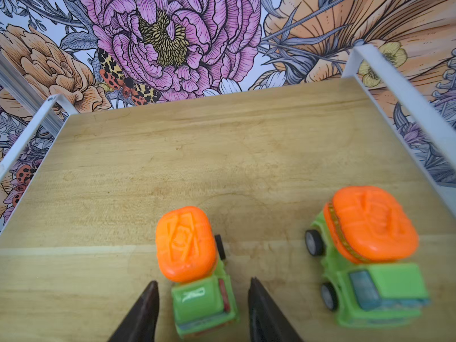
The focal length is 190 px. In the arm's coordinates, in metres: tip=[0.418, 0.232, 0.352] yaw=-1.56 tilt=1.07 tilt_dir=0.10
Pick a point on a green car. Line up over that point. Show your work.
Green car: at (375, 295)
Going straight down, the gripper lands at: (201, 290)
Offset right in the image ≈ 0.066 m
Offset up in the image ≈ -0.005 m
Image right, in the arm's axes = (cos(yaw), sin(yaw)) = (cos(-1.56), sin(-1.56)) = (0.011, -1.000)
Image up, in the arm's axes = (-sin(yaw), cos(yaw)) = (1.000, 0.011)
Move = offset right × image right + offset up × image up = 0.066 × (0.011, -1.000) + (-0.005) × (1.000, 0.011) = (-0.004, -0.066) m
Goal = tip + move = (0.418, 0.232) + (-0.004, -0.066) = (0.414, 0.166) m
Distance to move = √((-0.004)² + (-0.066)²) = 0.066 m
Lined up before the move (within 0.02 m)? 0.066 ≥ 0.02, so no
